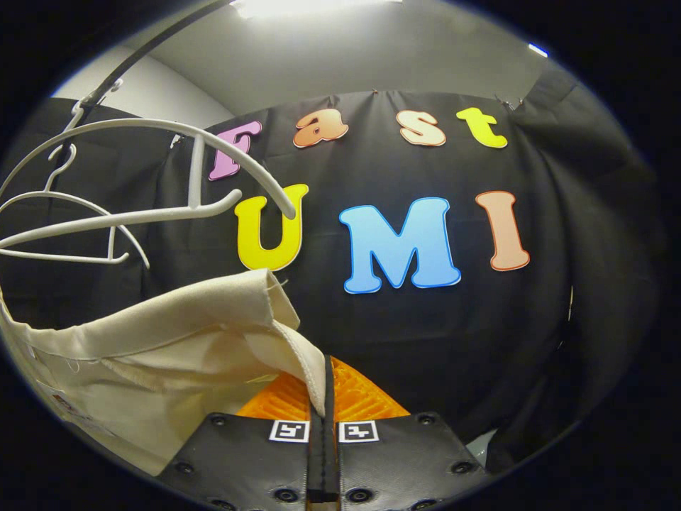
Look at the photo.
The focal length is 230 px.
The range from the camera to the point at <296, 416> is 73 mm.
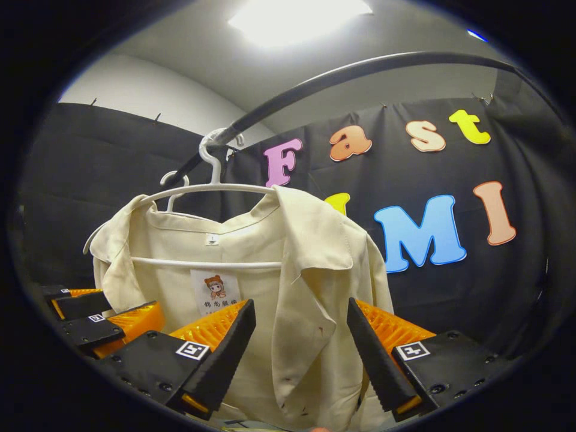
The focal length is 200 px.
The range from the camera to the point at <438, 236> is 528 mm.
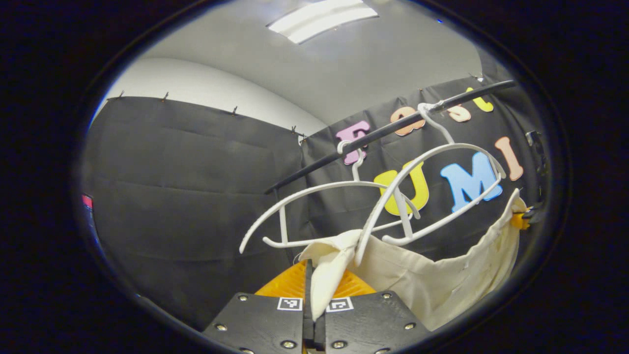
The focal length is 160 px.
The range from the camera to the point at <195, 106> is 735 mm.
